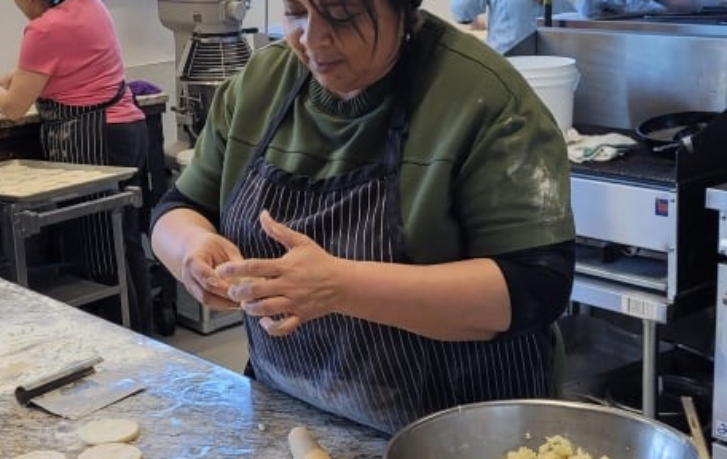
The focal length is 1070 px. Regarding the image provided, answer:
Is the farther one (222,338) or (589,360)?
(222,338)

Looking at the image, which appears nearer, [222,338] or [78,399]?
[78,399]

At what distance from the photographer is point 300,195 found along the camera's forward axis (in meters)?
1.41

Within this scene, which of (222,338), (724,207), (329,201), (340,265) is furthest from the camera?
(222,338)

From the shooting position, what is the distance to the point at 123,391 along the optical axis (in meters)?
1.52

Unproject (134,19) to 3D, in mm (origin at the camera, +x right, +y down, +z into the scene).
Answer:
(-1038, -951, 4791)

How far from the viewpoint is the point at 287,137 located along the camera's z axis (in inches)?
56.6

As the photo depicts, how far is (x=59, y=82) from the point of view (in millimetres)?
3847

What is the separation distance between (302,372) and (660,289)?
1676 mm

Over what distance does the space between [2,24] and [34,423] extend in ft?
11.0

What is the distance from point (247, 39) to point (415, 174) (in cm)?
346

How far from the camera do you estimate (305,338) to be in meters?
1.44

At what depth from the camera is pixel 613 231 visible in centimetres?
294

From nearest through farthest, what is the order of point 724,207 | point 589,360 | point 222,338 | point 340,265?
point 340,265 → point 724,207 → point 589,360 → point 222,338

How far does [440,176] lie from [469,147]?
48 millimetres

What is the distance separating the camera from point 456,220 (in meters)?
1.30

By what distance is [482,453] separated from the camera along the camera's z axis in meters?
1.19

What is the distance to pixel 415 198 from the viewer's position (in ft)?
4.28

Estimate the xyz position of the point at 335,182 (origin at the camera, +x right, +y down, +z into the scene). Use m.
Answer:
(-0.04, -0.06, 1.37)

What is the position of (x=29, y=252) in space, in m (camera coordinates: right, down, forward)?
(-1.42, 0.10, 4.53)

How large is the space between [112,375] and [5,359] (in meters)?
0.21

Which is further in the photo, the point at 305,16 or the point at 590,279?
the point at 590,279

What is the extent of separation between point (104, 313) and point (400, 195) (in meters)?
3.06
